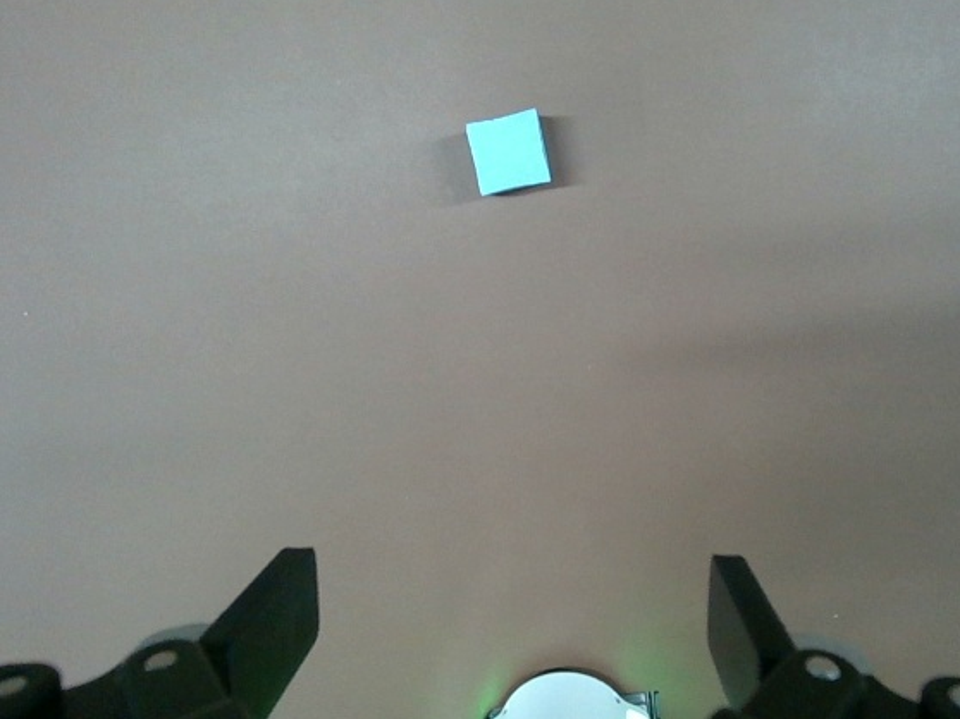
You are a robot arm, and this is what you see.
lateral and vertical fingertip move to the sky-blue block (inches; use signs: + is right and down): [-1.2, -7.4]
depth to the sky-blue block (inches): 21.5
